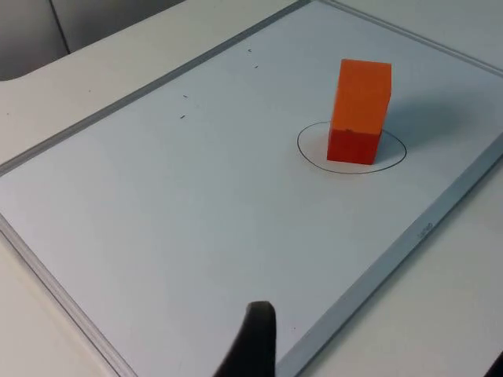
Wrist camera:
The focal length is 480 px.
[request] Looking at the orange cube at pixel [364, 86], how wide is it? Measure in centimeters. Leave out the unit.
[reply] 5.0
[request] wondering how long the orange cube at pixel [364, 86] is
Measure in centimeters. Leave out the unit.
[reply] 10.8
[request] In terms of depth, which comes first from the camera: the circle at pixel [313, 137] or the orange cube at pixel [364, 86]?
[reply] orange cube
